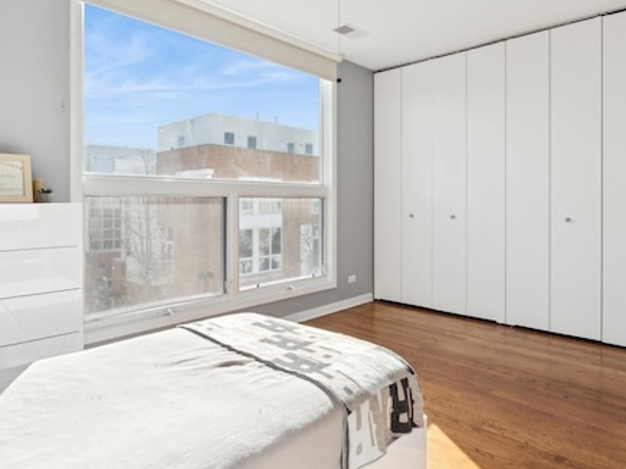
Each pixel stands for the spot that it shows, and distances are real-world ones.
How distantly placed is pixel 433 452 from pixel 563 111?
10.1 feet

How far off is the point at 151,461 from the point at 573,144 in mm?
3965

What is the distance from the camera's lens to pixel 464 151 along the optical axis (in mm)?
4451

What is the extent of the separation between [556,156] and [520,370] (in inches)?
74.6

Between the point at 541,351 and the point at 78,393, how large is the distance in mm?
3361

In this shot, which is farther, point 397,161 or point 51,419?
point 397,161

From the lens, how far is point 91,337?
2929 mm

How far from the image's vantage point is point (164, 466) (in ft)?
3.61

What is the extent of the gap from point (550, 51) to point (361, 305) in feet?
10.3

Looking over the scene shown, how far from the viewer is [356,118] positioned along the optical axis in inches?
194

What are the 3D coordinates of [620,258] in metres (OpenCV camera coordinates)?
(2.47, 0.18, 3.62)

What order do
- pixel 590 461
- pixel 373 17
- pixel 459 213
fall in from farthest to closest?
pixel 459 213
pixel 373 17
pixel 590 461

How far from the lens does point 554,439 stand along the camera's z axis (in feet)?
7.58

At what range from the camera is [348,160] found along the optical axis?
16.0 ft

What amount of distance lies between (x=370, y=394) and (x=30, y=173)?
2218 millimetres

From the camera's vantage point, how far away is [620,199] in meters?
3.59

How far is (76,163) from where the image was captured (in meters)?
2.77

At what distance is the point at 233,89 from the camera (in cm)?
379

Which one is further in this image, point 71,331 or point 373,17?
point 373,17

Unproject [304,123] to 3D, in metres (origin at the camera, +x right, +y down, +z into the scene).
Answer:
(-0.09, -1.16, 4.50)

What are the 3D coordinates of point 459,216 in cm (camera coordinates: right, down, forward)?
(149, -19, 453)

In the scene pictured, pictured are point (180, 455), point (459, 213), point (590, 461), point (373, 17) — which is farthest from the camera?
point (459, 213)
